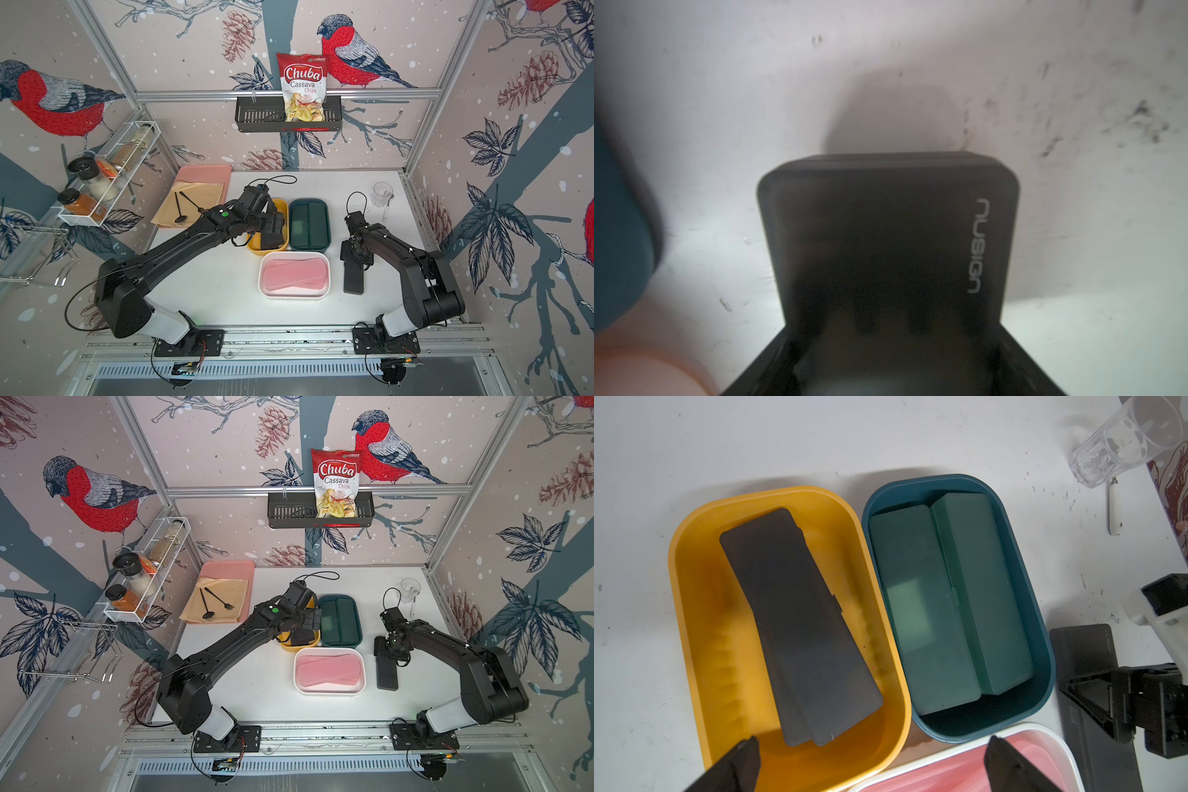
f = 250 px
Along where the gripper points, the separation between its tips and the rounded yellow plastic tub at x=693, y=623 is 4.5 inches.
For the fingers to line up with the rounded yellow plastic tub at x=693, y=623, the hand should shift 5.8 inches left.
